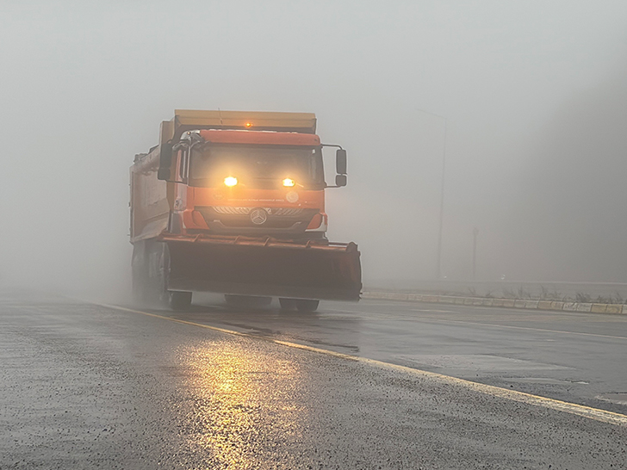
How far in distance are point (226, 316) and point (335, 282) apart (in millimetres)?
2460

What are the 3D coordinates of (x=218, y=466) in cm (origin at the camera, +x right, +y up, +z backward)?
(-45, -110, -486)

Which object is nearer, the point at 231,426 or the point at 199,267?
the point at 231,426

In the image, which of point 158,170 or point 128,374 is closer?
point 128,374

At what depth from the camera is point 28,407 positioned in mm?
6842

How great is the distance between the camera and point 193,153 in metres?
19.4

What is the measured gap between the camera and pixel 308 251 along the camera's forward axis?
18944 mm

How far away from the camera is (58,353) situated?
34.9 ft

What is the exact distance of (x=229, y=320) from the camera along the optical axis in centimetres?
1637

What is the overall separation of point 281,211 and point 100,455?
46.9 feet

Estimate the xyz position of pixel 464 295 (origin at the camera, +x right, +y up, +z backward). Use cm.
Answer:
(473, -190, -3171)

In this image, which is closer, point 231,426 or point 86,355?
point 231,426

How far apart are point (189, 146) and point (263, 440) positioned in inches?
566

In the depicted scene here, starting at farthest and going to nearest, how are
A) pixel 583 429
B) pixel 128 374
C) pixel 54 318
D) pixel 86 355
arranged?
pixel 54 318
pixel 86 355
pixel 128 374
pixel 583 429

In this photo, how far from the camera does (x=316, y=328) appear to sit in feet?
48.6

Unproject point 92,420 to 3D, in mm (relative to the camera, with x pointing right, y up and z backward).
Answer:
(-1341, -1129, -6282)

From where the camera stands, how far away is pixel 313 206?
1957cm

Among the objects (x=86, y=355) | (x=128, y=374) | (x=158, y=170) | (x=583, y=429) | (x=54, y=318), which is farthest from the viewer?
(x=158, y=170)

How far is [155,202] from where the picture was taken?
889 inches

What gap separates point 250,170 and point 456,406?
42.7 feet

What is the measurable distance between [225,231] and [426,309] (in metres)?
6.63

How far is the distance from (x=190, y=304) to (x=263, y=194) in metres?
2.81

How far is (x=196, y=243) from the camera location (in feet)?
61.5
